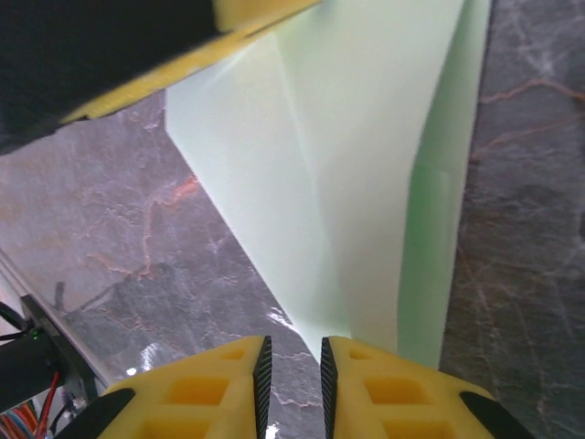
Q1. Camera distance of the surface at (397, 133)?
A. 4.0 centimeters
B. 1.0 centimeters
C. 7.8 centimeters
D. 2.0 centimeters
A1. C

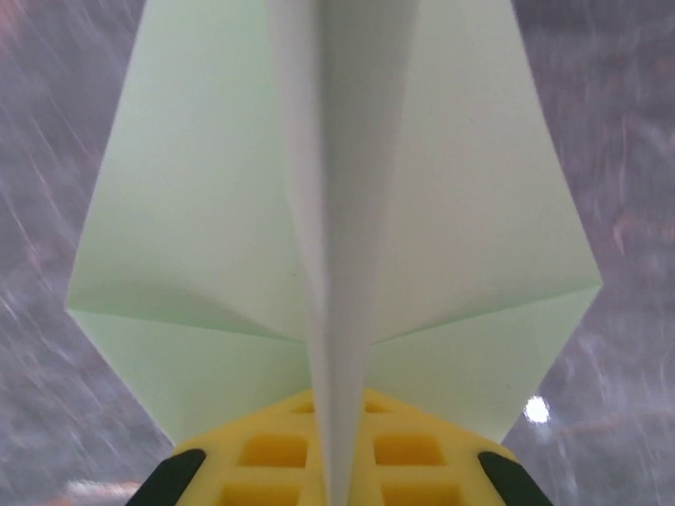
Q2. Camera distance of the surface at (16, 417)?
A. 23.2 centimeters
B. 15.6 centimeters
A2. B

